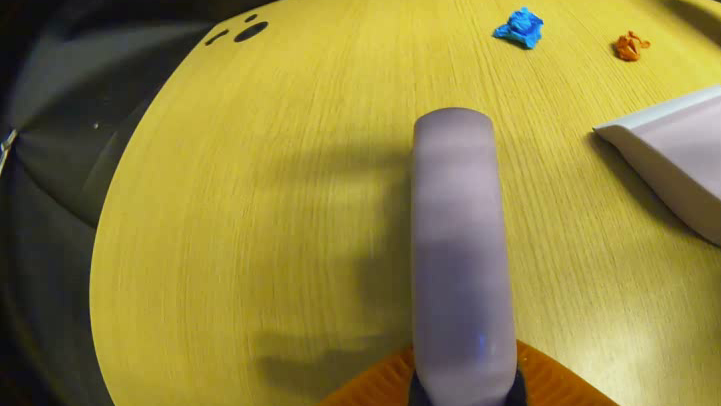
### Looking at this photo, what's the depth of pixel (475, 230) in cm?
About 10.3 cm.

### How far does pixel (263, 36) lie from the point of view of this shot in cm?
34.6 cm, roughly.

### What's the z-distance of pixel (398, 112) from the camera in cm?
Close to 21.3 cm.

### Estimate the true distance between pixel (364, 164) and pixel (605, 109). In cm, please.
Roughly 17.4 cm.

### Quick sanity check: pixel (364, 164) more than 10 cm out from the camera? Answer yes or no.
Yes

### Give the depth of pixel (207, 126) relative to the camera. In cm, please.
I'd estimate 27.9 cm.

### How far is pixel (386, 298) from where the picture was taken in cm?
Roughly 15.6 cm.

